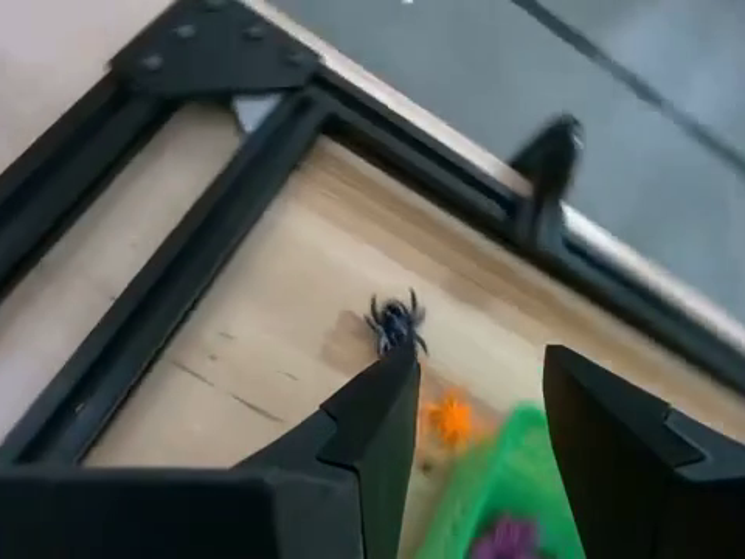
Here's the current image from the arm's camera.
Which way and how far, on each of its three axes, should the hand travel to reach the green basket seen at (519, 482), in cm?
2.3 cm right, 9.6 cm down and 7.4 cm forward
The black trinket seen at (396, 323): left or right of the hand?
left
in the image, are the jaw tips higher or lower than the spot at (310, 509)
higher
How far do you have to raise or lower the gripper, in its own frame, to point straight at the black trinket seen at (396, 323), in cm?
3.6 cm down
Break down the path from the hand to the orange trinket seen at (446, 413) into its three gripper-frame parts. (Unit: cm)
0.8 cm left, 7.2 cm down and 8.9 cm forward
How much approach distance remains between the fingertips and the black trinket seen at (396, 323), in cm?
10.4 cm
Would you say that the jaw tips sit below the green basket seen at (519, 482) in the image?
no
